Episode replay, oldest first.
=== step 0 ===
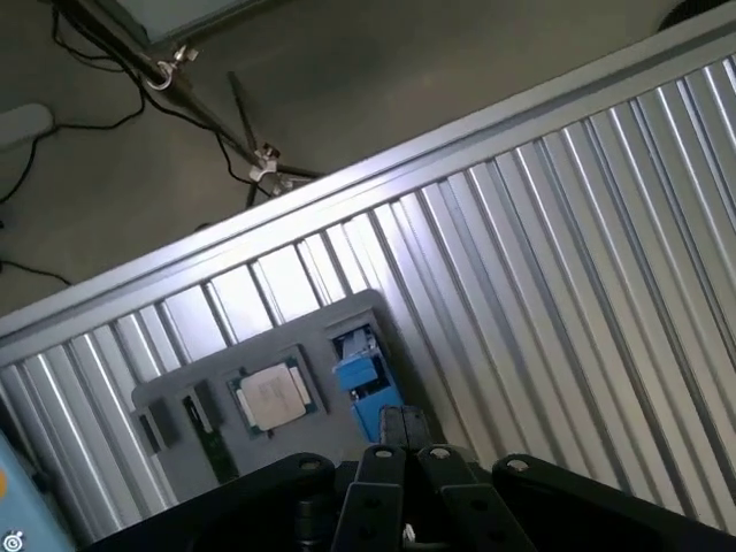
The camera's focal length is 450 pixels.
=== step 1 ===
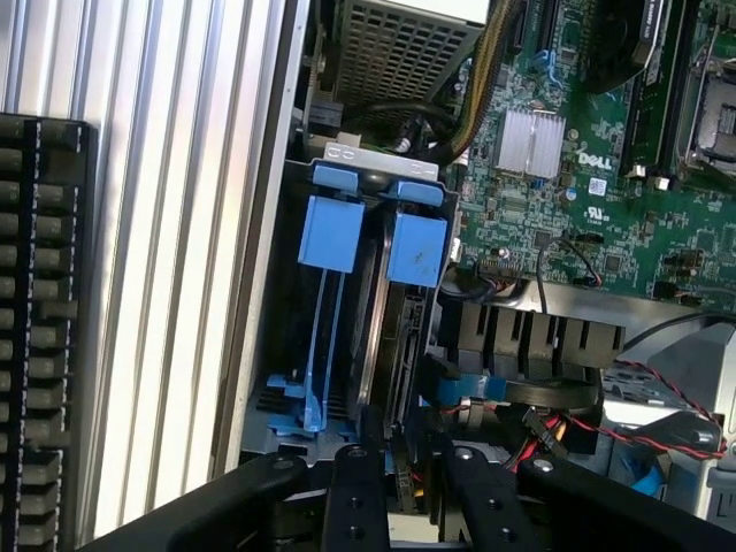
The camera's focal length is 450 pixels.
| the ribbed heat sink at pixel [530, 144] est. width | 0.04m. |
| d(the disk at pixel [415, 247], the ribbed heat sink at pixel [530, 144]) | 0.19m. |
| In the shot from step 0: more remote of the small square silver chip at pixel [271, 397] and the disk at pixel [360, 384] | The small square silver chip. |
